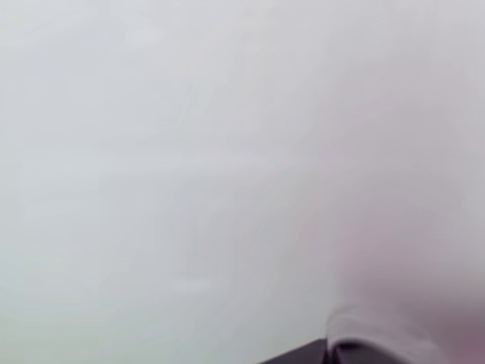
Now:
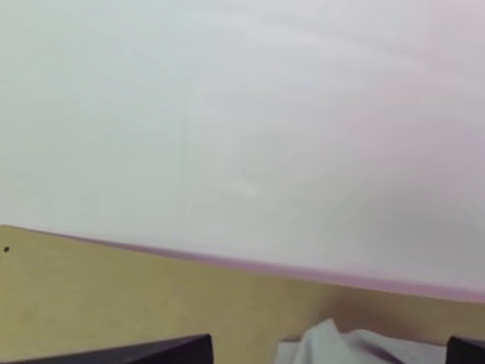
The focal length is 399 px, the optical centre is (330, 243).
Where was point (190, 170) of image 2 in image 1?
[7, 358]
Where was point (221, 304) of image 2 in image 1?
out of view
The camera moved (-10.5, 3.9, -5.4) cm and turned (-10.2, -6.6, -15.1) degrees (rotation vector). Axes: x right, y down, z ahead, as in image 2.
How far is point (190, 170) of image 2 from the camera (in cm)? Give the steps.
In image 1: (7, 358)
Lens distortion: too large to triangulate
Depth by eye ~ 28.8 cm
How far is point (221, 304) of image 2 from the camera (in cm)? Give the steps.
In image 1: out of view, so can't triangulate
Depth by eye ~ 36.3 cm
